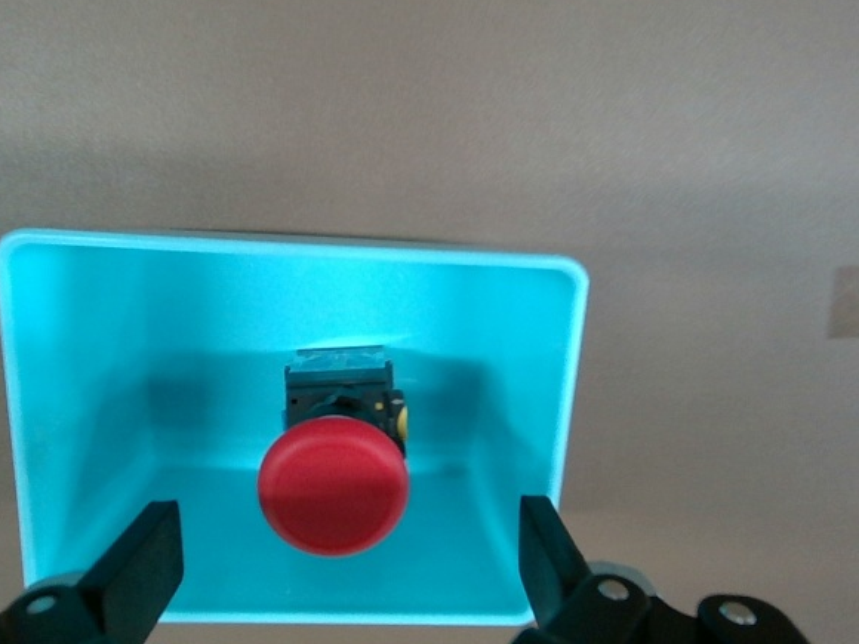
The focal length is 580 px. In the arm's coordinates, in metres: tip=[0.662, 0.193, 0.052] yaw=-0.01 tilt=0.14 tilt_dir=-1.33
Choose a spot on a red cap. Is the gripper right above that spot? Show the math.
Red cap: at (333, 489)
Going straight down, the gripper lands at: (353, 512)
Gap right in the picture ≈ -0.004 m
Gap up in the picture ≈ 0.017 m
Picture right, in the arm's axes = (cos(yaw), sin(yaw)) = (cos(-0.01), sin(-0.01)) = (1.000, -0.010)
Picture up, in the arm's axes = (-sin(yaw), cos(yaw)) = (0.010, 1.000)
Move = gap right · picture right + gap up · picture up = -0.004 · (1.000, -0.010) + 0.017 · (0.010, 1.000) = (-0.004, 0.017) m
Target = tip + move = (0.662, 0.193) + (-0.004, 0.017) = (0.658, 0.210) m
Length of the move = √((-0.004)² + 0.017²) = 0.017 m
Lined up (within 0.02 m)? 0.017 < 0.02, so yes
